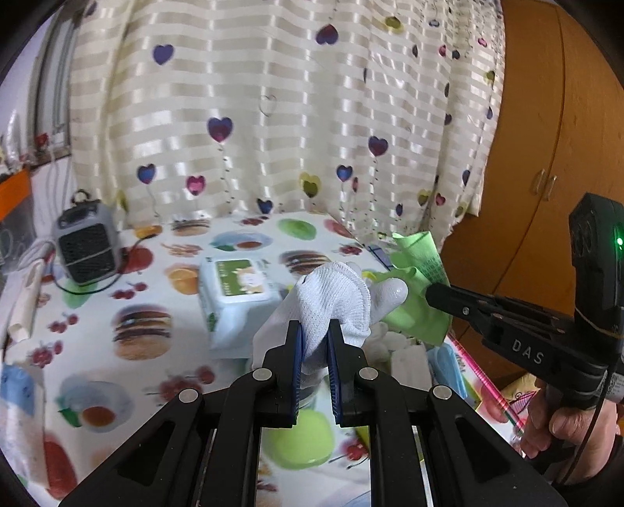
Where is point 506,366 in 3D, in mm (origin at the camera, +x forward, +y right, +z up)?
(709, 842, -435)

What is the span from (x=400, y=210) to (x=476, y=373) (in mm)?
629

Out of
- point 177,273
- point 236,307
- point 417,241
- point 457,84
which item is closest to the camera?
point 417,241

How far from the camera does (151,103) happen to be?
330 millimetres

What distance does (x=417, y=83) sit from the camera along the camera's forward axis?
53.4 cm

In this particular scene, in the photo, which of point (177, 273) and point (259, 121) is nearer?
point (177, 273)

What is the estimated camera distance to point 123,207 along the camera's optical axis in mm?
436

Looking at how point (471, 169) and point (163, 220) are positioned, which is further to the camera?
point (471, 169)

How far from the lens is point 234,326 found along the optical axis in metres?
0.241

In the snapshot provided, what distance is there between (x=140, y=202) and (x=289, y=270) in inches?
15.21

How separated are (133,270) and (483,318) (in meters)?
0.475

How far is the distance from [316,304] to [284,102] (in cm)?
53.2

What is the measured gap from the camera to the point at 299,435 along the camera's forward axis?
0.153 meters

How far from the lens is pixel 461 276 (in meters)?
0.904

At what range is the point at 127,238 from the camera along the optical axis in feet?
1.343

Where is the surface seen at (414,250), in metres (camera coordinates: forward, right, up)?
(0.170, 0.078, 0.011)

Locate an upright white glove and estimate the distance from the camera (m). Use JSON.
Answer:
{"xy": [331, 299], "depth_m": 0.114}

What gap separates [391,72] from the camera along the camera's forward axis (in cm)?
50.1
